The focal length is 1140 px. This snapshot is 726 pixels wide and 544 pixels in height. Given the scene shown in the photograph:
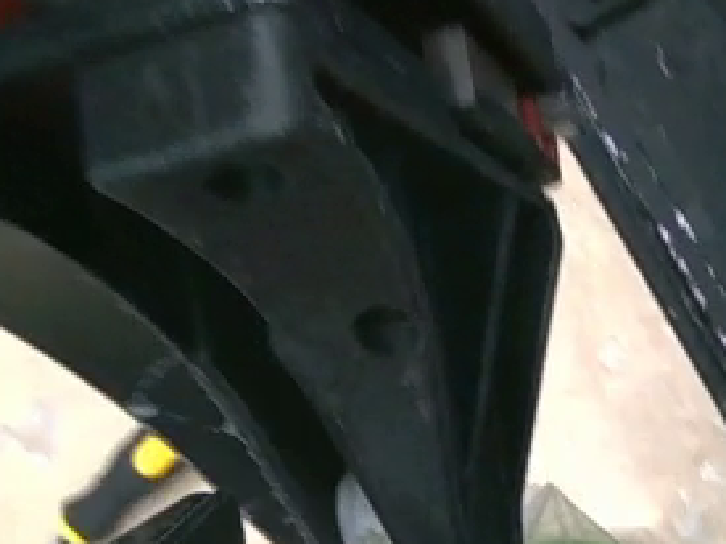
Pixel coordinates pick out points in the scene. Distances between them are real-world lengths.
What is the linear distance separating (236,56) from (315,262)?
0.028 meters

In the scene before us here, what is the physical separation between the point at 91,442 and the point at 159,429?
1.117 ft

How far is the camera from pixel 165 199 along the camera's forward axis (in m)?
0.116

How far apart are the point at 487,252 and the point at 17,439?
1.219ft

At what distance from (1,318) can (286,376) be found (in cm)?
3.8

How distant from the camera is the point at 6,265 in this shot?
130 millimetres

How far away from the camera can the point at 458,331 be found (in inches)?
6.61

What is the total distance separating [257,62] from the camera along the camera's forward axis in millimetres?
107

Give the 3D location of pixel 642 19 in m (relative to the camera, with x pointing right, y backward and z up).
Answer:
(0.110, -0.440, 0.099)

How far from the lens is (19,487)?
490 millimetres

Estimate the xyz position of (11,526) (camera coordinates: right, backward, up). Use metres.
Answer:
(-0.140, -0.486, -0.104)

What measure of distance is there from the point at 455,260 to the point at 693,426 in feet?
0.835

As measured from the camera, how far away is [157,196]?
0.115m

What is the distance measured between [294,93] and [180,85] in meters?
0.011

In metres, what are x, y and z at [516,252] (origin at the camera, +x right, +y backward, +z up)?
(0.025, -0.184, 0.003)

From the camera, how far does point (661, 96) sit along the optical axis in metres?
0.429

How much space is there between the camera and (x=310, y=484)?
0.163 meters

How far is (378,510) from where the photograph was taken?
159mm
